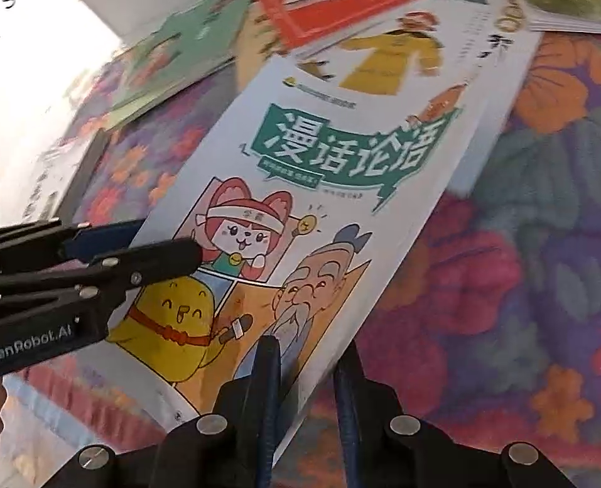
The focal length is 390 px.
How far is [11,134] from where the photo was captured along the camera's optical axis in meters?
1.279

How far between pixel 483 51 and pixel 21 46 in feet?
6.199

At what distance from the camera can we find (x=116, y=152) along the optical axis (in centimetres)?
36.4

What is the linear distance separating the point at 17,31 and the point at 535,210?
1990 millimetres

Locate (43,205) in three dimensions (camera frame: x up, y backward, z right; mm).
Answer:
(45, -366, -290)

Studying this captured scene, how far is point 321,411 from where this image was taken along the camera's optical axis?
16.3 centimetres

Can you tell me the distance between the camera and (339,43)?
0.249 m

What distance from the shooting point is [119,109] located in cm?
38.7

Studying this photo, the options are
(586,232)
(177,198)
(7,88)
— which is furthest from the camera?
(7,88)

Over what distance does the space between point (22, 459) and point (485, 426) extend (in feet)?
1.264

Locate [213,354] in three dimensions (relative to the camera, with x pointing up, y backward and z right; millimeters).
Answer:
(-49, -164, -39)

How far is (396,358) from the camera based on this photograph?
0.159m

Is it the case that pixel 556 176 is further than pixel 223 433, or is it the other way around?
pixel 556 176

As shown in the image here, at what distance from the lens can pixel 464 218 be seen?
0.170 m

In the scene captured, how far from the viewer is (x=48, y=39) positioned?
1338 mm

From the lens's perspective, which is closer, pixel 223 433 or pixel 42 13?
pixel 223 433

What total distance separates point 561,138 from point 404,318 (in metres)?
0.124

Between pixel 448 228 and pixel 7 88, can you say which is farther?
pixel 7 88

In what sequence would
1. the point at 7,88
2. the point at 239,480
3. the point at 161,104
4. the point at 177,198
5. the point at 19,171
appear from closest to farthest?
1. the point at 239,480
2. the point at 177,198
3. the point at 161,104
4. the point at 19,171
5. the point at 7,88

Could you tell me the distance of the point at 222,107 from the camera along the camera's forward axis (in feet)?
0.998

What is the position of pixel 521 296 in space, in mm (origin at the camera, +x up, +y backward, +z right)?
(-22, -143, 93)

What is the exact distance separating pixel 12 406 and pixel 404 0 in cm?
51.3

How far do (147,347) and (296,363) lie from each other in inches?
3.57
